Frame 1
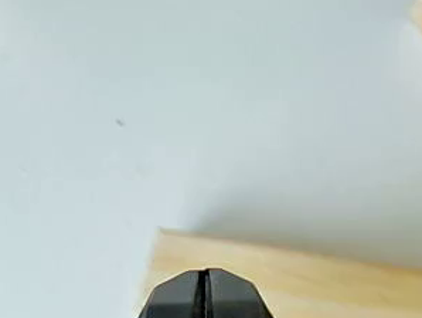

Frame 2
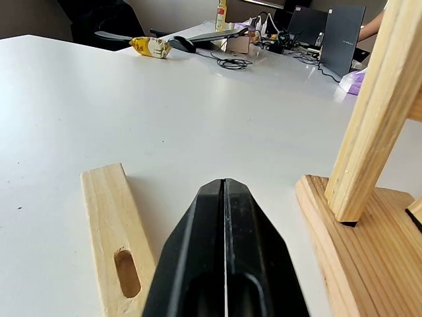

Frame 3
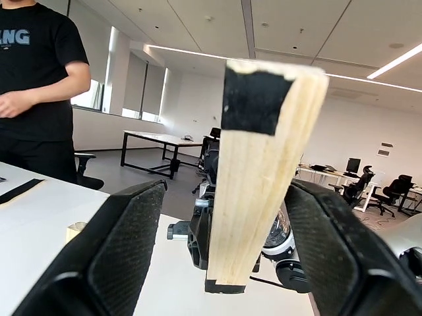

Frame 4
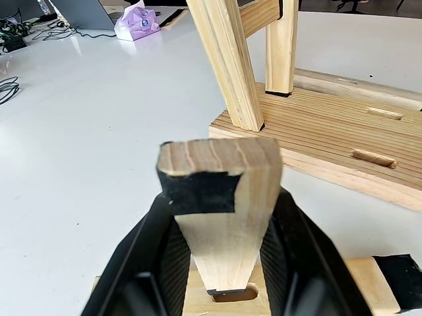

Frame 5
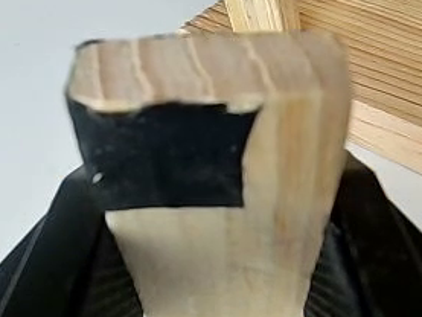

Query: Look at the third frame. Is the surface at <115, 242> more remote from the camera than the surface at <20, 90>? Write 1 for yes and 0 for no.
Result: 0
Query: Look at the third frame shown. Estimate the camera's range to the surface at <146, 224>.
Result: Relative to the camera, the surface at <146, 224> sits at a depth of 7.9 cm.
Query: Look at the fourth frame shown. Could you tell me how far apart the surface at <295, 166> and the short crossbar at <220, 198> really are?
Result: The estimated distance from the short crossbar at <220, 198> to the surface at <295, 166> is 18.1 cm.
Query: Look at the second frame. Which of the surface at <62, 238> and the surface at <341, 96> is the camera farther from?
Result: Comparing how far the surface at <62, 238> and the surface at <341, 96> are from the camera, the farther is the surface at <341, 96>.
